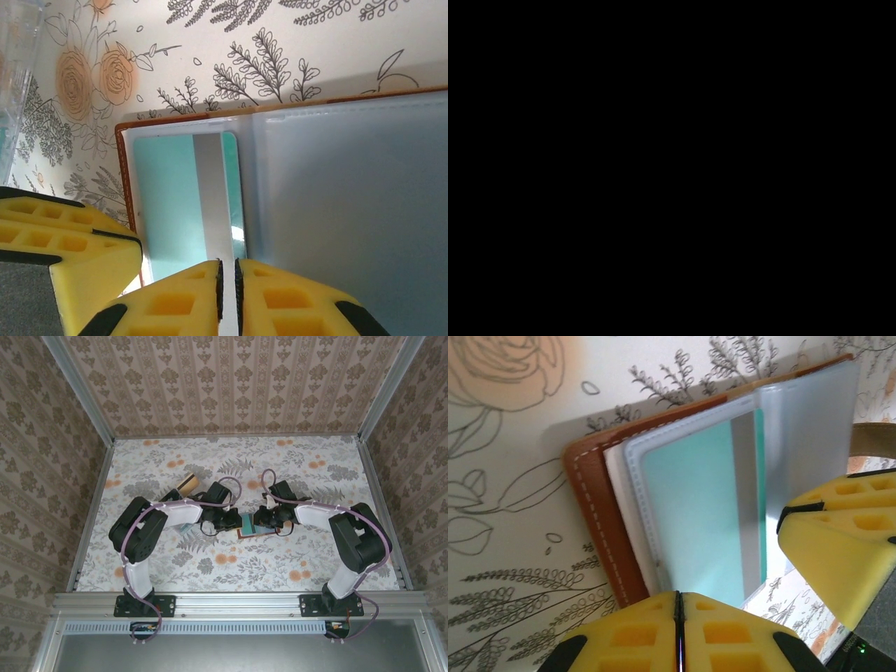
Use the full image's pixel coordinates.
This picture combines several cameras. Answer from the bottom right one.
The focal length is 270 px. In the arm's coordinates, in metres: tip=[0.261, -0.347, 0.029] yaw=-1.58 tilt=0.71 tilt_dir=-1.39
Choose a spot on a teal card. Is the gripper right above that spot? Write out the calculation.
Teal card: pixel (693, 511)
Where the gripper would land: (656, 585)
Offset right in the image ~ 0.009 m
Offset up in the image ~ 0.030 m
Image right, in the arm's axes = (cos(yaw), sin(yaw)) = (cos(-1.58), sin(-1.58)) = (-0.009, -1.000)
Image up, in the arm's axes = (-sin(yaw), cos(yaw)) = (1.000, -0.009)
Move = offset right * image right + offset up * image up = 0.009 * (-0.009, -1.000) + 0.030 * (1.000, -0.009) = (0.030, -0.009) m
Goal = tip + move = (0.261, -0.347) + (0.030, -0.009) = (0.291, -0.356) m
Length of the move = sqrt(0.030**2 + (-0.009)**2) = 0.031 m
Lined up (within 0.02 m)? 0.031 >= 0.02, so no
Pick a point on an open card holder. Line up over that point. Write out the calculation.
Open card holder: pixel (591, 518)
Where the gripper would land: (656, 585)
Offset right in the image ~ -0.023 m
Offset up in the image ~ 0.035 m
Image right, in the arm's axes = (cos(yaw), sin(yaw)) = (cos(-1.58), sin(-1.58)) = (-0.009, -1.000)
Image up, in the arm's axes = (-sin(yaw), cos(yaw)) = (1.000, -0.009)
Move = offset right * image right + offset up * image up = -0.023 * (-0.009, -1.000) + 0.035 * (1.000, -0.009) = (0.035, 0.023) m
Goal = tip + move = (0.261, -0.347) + (0.035, 0.023) = (0.296, -0.324) m
Length of the move = sqrt(0.035**2 + 0.023**2) = 0.042 m
Lined up to begin with (within 0.02 m)? 0.042 >= 0.02, so no
